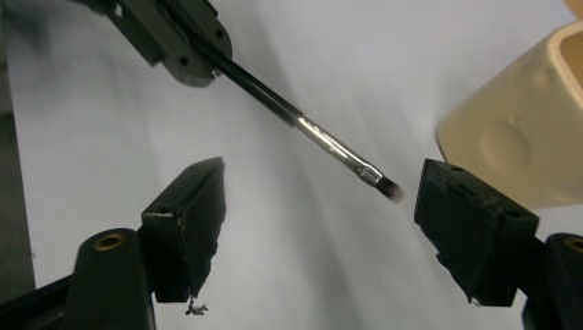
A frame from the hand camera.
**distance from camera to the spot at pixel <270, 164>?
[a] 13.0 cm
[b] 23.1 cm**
b

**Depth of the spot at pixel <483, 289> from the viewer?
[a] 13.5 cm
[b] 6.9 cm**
b

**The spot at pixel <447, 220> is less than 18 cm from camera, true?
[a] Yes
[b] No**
a

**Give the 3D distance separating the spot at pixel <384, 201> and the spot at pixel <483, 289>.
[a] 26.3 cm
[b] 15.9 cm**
b

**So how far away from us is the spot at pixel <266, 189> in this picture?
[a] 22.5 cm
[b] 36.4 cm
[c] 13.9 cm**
a

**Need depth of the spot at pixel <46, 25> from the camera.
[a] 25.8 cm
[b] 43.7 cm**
a

